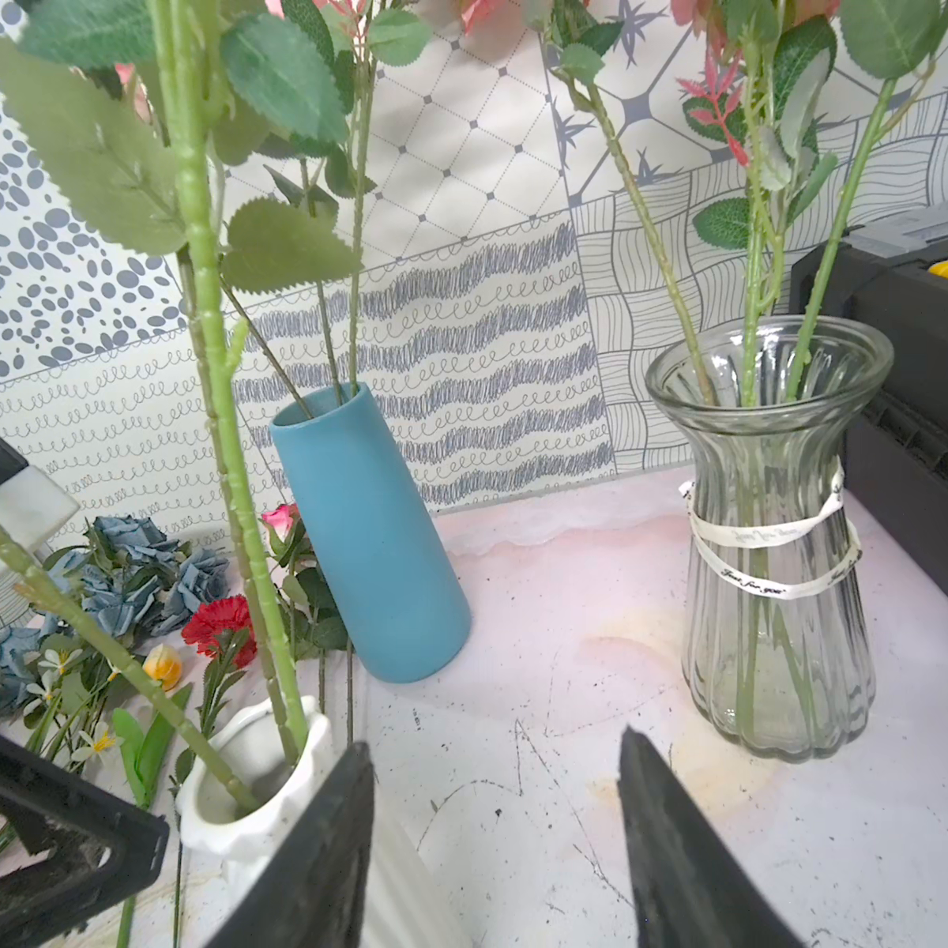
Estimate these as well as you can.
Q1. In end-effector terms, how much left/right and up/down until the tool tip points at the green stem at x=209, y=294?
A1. 0.07 m left, then 0.06 m up

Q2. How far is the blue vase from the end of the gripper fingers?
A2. 0.28 m

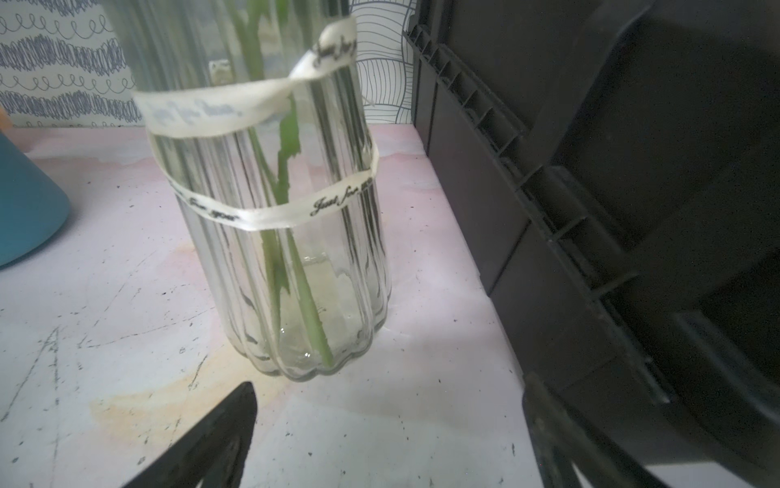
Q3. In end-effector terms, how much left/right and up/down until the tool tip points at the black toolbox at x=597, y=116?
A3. 0.08 m right, then 0.08 m up

